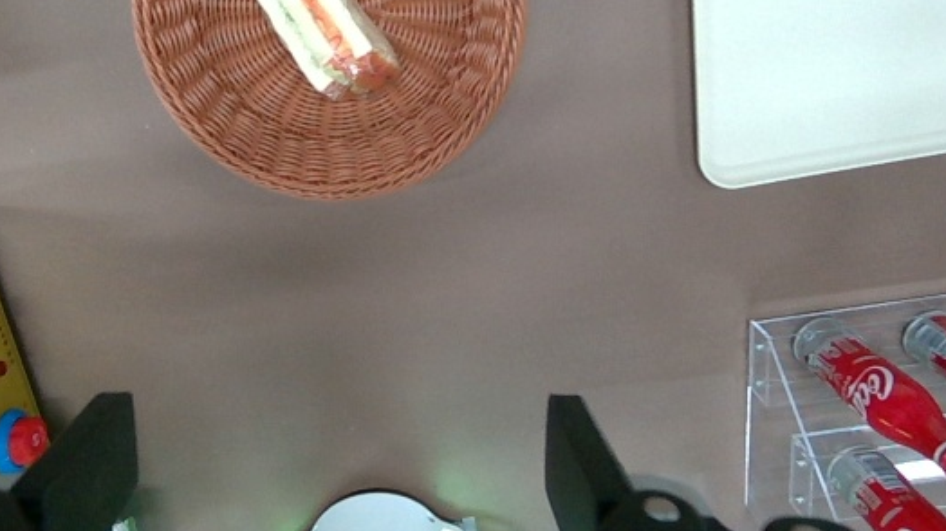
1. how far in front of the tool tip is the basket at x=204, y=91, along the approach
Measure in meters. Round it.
Around 0.42 meters to go.
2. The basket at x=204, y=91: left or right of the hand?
It's left for the basket at x=204, y=91.
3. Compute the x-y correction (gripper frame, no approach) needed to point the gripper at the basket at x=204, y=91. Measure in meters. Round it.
Go 0.14 meters to the left and 0.06 meters up.
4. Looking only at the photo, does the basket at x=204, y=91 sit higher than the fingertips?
Yes.
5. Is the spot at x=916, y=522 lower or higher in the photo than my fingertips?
The spot at x=916, y=522 is lower in the photo.
